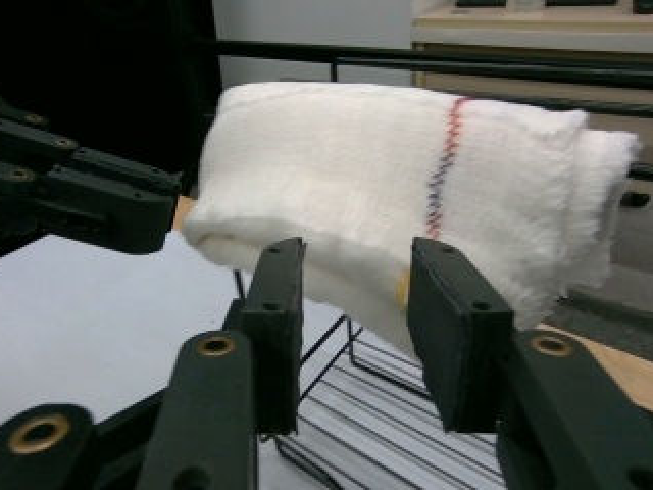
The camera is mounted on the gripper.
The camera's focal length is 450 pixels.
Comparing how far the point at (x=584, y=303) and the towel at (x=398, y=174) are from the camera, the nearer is the towel at (x=398, y=174).
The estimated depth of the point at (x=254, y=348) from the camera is 74 mm.
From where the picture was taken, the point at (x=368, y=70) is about 1465 mm away.
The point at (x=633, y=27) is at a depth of 1021 mm.
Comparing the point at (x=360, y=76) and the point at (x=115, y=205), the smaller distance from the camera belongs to the point at (x=115, y=205).
